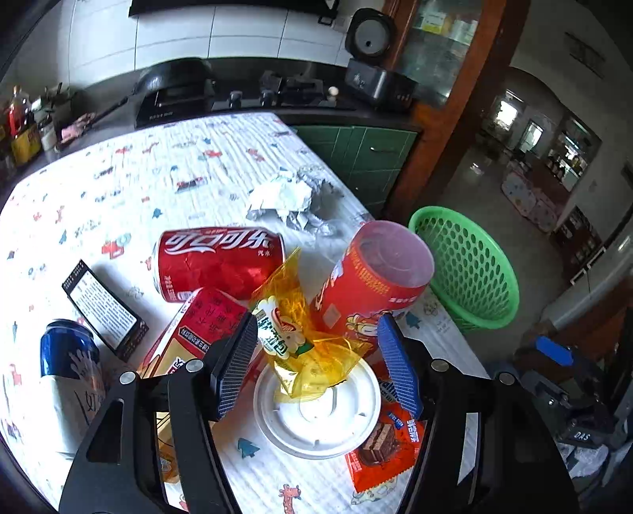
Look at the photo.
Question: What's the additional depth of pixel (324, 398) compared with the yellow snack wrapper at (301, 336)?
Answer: Close to 24 mm.

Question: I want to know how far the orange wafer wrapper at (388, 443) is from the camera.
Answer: Looks like 150 mm.

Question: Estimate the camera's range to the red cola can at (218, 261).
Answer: That's 178 mm.

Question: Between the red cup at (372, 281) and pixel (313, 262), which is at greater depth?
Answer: Probably pixel (313, 262).

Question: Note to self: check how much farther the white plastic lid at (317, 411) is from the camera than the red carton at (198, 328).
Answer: The gap is 35 mm.

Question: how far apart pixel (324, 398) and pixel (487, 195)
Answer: About 3425 mm apart.

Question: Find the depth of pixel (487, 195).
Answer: 2608 mm.

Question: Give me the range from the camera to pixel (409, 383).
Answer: Close to 73 mm.

